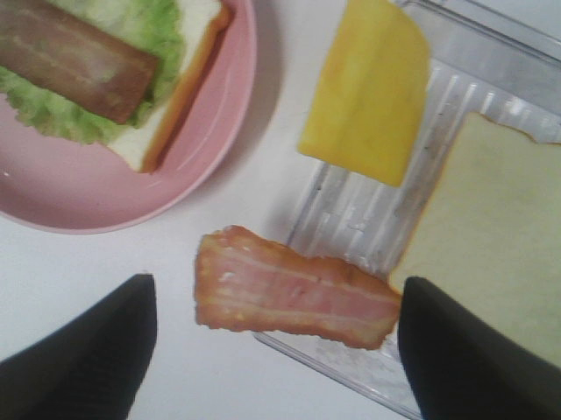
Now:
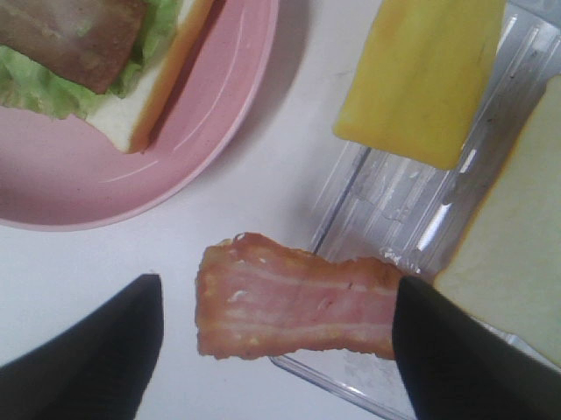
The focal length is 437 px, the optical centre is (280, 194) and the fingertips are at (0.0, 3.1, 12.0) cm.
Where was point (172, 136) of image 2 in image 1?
[175, 160]
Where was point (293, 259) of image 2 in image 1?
[270, 249]
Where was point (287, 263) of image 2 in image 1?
[266, 252]
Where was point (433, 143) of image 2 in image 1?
[378, 161]
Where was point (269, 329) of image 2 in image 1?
[252, 307]
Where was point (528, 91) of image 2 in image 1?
[452, 125]
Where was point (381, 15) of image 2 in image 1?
[327, 65]
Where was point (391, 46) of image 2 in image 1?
[335, 87]
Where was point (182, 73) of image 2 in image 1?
[183, 110]
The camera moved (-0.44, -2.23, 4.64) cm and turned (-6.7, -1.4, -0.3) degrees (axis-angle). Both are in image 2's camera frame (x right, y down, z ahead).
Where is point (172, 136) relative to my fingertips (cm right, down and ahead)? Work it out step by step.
Match in image 1: (175, 160)
Lens distortion: small
With the camera's turn undone = (175, 160) rotated by (6.7, 1.4, 0.3) degrees = (185, 108)
Disparity in y = 108 − 136 = -28 px
Pixels from centre = 108 − 194 = -86 px
Depth = (focal length × move down − pixels from centre × move ahead) ÷ disparity = (437 × (-2.23) − (-86) × 4.64) ÷ (-28) = (-974.51 − (-399.04)) ÷ (-28) = -575.47 ÷ (-28) = 20.6 cm
Right of the camera = (x − centre x) × depth ÷ focal length = (172 − 280) × 20.6 ÷ 437 = -5.1 cm
Down from the camera = (y − centre y) × depth ÷ focal length = (136 − 194) × 20.6 ÷ 437 = -2.7 cm
Offset = (right, down, depth) − fingertips = (-5.1, -2.7, 20.6) − (0.0, 3.1, 12.0) = (-5.1, -5.8, 8.6) cm
Would closing now pinch that exact spot? no
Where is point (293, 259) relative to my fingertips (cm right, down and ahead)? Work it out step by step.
Match in image 1: (270, 249)
Lens distortion: small
With the camera's turn undone = (270, 249) rotated by (6.7, 1.4, 0.3) degrees = (281, 198)
Disparity in y = 198 − 259 = -61 px
Pixels from centre = 198 − 194 = 4 px
Depth = (focal length × move down − pixels from centre × move ahead) ÷ disparity = (437 × (-2.23) − 4 × 4.64) ÷ (-61) = (-974.51 − 18.56) ÷ (-61) = -993.07 ÷ (-61) = 16.3 cm
Right of the camera = (x − centre x) × depth ÷ focal length = (293 − 280) × 16.3 ÷ 437 = 0.5 cm
Down from the camera = (y − centre y) × depth ÷ focal length = (259 − 194) × 16.3 ÷ 437 = 2.4 cm
Offset = (right, down, depth) − fingertips = (0.5, 2.4, 16.3) − (0.0, 3.1, 12.0) = (0.5, -0.7, 4.3) cm
Would closing now pinch that exact spot? no
